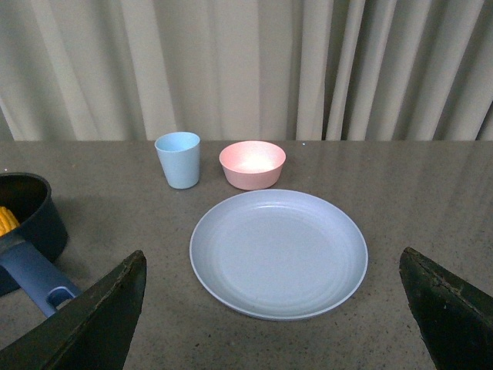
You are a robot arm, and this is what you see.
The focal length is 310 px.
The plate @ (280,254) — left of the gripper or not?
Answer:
No
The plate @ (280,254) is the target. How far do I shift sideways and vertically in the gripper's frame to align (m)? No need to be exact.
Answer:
0.04 meters to the right / 0.21 meters down
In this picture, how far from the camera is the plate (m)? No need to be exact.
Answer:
0.41 meters
